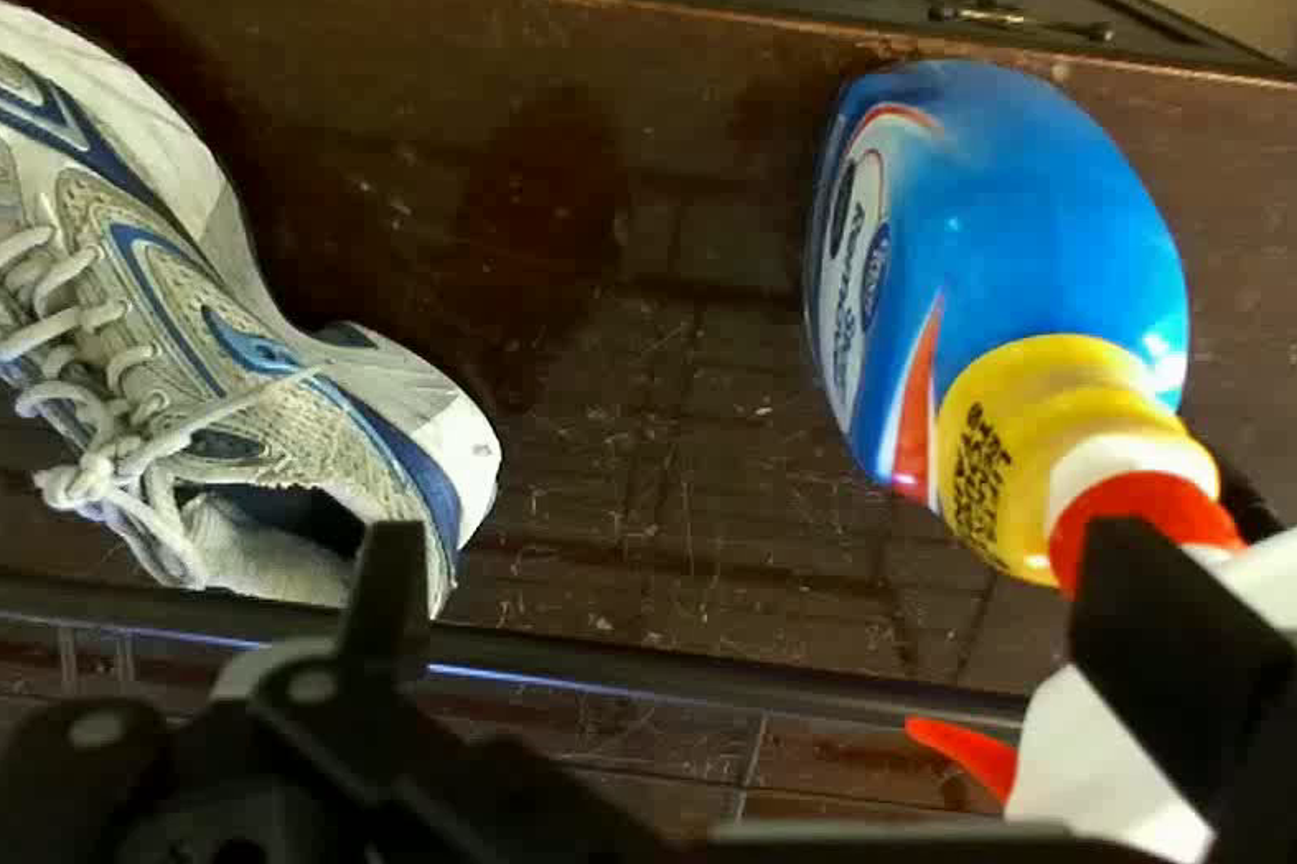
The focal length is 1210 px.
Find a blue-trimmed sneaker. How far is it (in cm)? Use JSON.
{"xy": [28, 187], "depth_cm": 35.8}
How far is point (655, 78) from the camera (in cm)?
40.6
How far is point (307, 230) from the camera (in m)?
0.442
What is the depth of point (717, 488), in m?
0.487
